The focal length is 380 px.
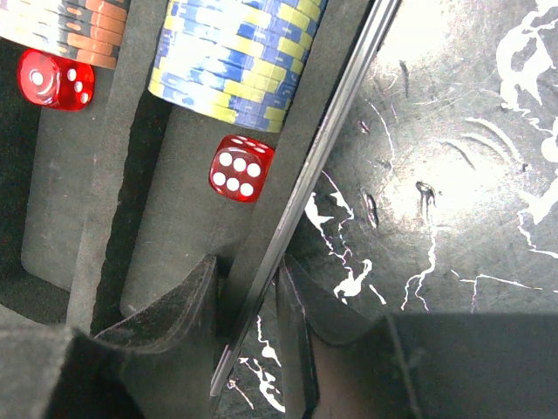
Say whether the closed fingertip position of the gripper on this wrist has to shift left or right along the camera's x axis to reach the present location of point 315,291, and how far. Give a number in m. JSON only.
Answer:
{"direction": "right", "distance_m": 0.022}

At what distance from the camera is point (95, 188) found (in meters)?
0.121

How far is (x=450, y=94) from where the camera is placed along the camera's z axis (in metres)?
0.145

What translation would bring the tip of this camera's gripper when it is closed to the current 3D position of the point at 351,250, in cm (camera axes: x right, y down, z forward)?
(4.4, -0.3, 2.0)

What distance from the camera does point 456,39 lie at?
0.139m

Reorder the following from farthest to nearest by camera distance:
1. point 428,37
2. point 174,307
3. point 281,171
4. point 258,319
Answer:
1. point 258,319
2. point 428,37
3. point 281,171
4. point 174,307

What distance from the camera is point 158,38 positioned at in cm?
10.5

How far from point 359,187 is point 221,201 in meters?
0.059

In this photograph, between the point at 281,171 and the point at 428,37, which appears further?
the point at 428,37

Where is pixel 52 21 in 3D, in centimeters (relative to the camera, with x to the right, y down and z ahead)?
(-5.8, -4.8, 9.3)

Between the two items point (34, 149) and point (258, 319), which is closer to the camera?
point (34, 149)

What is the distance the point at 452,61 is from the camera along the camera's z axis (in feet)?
0.465

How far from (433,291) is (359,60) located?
11.1cm

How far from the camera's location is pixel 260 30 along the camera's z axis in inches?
3.41

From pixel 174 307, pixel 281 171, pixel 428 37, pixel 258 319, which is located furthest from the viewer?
pixel 258 319

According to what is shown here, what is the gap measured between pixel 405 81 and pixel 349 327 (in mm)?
105

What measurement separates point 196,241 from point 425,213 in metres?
0.094

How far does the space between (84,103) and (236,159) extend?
6.3 cm

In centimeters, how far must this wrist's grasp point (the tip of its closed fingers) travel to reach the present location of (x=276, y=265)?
2.9

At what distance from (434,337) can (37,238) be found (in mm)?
173

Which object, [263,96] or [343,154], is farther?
[343,154]

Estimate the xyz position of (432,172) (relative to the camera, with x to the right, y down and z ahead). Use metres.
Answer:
(0.060, -0.015, 0.154)

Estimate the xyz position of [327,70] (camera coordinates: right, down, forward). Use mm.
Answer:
(13, -37, 101)

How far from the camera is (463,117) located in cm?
14.6

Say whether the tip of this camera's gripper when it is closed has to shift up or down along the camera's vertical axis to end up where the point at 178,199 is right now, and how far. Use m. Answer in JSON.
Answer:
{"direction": "up", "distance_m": 0.024}

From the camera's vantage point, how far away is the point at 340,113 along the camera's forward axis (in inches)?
4.13

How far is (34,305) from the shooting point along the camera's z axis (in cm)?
15.1
